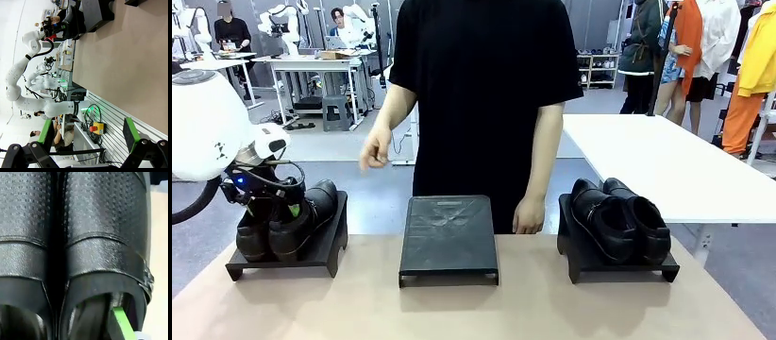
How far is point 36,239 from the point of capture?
12.7cm

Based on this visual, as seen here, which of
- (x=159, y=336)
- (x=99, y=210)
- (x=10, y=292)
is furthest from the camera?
(x=159, y=336)

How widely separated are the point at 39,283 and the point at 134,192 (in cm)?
9.4

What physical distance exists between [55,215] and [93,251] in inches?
1.76

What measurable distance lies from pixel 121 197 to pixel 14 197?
0.245ft

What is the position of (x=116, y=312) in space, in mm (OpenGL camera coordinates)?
(22, -37, -129)

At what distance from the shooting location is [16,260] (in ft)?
0.38

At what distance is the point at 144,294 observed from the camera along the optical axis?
0.411 feet

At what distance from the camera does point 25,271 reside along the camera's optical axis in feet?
0.38

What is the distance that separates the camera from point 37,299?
0.382 feet

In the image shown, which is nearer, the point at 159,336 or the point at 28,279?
the point at 28,279

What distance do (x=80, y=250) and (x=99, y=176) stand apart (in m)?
0.06

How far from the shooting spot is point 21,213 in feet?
0.41

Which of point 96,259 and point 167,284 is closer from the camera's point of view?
point 96,259

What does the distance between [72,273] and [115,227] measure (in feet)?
0.13

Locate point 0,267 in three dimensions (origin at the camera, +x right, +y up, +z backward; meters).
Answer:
(-0.050, -0.007, -0.112)

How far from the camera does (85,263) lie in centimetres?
12.0

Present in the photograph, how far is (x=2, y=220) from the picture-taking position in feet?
0.40

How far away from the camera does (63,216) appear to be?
142mm

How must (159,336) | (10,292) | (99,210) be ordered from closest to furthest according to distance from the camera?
(10,292) < (99,210) < (159,336)

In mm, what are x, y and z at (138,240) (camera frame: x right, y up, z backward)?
(38, 11, -136)

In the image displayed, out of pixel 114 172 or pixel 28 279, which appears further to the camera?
pixel 114 172
